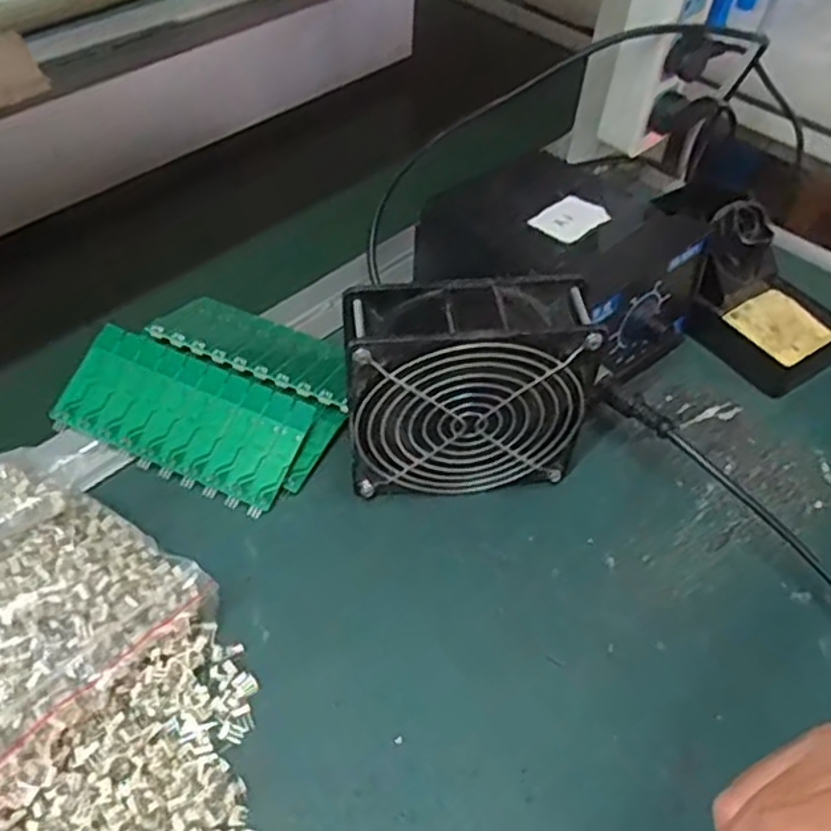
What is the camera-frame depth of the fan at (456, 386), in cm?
39.5
